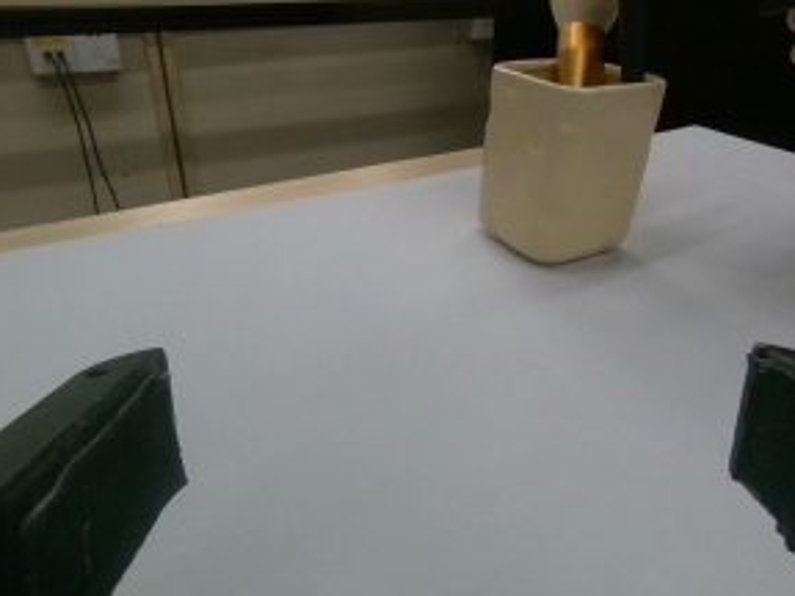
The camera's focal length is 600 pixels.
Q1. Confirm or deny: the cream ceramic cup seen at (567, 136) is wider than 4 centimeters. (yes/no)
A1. yes

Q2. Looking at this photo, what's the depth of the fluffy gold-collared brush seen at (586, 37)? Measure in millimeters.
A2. approx. 366 millimeters

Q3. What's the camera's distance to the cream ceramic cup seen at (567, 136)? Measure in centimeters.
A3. approx. 32.9 centimeters

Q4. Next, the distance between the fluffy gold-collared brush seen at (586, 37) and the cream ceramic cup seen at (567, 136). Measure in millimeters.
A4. approx. 86 millimeters

